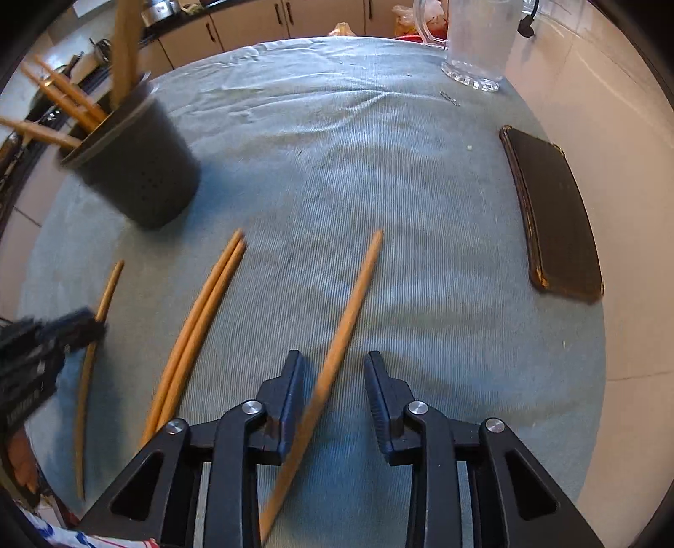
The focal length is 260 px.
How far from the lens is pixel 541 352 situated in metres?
0.118

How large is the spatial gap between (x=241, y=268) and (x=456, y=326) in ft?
0.416

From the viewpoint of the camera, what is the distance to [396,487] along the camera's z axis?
105 millimetres

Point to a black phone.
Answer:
[552,215]

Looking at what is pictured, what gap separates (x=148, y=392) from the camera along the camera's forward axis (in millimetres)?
128

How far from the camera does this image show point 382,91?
0.192 metres

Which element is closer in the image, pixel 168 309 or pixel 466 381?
pixel 466 381

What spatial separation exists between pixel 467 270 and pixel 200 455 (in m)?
0.157

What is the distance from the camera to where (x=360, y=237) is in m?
0.147

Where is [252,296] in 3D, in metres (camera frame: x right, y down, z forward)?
(-0.045, 0.003, 0.141)

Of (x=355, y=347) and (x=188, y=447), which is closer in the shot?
(x=188, y=447)

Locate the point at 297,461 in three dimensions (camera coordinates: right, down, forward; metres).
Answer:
(-0.018, 0.087, 0.111)

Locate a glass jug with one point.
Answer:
(476, 42)

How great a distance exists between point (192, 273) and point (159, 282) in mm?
30

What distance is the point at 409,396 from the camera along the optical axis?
8.9 cm

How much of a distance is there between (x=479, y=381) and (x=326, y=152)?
17.9 cm

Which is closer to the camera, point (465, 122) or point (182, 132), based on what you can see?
point (465, 122)

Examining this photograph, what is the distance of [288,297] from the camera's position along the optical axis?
0.459ft

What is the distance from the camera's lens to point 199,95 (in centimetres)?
22.2
